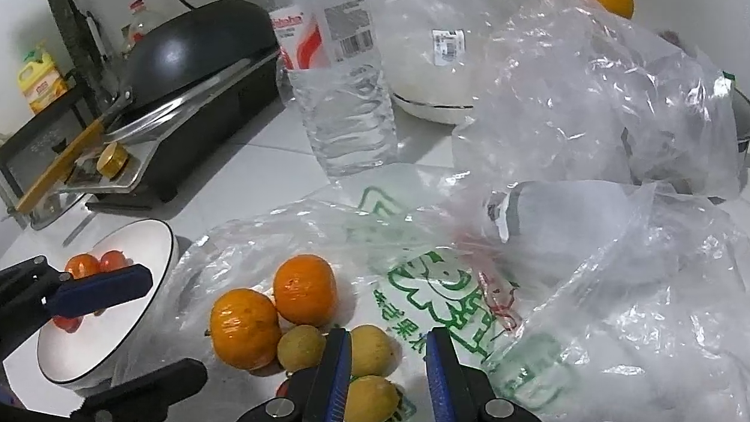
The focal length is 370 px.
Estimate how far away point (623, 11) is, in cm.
29.2
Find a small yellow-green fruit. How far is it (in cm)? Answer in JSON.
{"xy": [371, 399], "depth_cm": 15.1}
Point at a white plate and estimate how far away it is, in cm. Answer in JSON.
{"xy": [147, 242], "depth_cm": 29.4}
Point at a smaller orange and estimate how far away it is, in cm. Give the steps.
Pixel: (304, 283)
Endpoints: (305, 254), (305, 324)
Apparent size = 324 - 254 = 70 px
Physical size ≈ 3.9 cm
Distance from the camera = focal length * physical size / apparent size = 370 * 3.9 / 70 = 20.6 cm
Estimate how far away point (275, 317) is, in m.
0.190
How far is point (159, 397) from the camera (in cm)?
11.3
